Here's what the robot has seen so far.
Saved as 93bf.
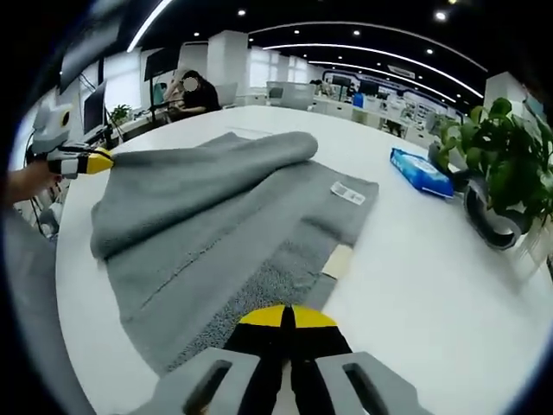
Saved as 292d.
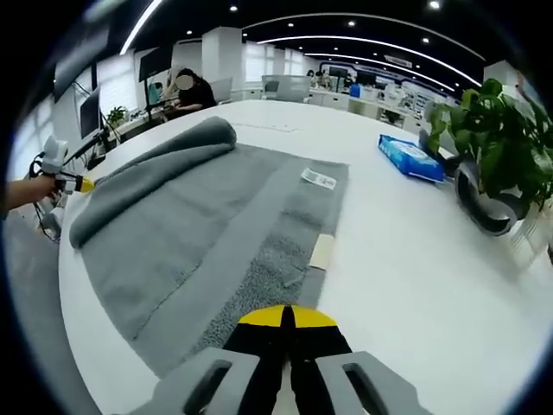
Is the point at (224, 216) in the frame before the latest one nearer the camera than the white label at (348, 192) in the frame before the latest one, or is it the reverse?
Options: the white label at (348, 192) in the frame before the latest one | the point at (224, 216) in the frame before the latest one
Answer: the point at (224, 216) in the frame before the latest one
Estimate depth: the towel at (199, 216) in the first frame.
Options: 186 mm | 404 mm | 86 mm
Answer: 186 mm
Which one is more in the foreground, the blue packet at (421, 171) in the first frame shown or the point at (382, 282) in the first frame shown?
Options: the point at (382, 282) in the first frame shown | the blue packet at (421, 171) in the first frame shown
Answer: the point at (382, 282) in the first frame shown
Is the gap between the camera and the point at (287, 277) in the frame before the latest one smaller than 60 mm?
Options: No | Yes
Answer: No
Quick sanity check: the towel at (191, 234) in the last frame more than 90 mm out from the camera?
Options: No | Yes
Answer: Yes
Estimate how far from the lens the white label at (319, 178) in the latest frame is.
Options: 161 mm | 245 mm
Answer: 245 mm
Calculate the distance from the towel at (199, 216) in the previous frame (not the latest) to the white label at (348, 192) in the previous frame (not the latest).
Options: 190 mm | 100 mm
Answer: 190 mm
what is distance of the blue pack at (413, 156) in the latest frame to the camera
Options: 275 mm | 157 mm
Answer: 275 mm
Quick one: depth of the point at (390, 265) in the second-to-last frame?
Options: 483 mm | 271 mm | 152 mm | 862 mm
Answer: 152 mm
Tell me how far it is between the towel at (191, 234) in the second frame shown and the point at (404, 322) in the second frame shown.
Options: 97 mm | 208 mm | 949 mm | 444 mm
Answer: 208 mm
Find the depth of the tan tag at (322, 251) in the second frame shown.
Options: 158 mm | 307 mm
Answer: 158 mm
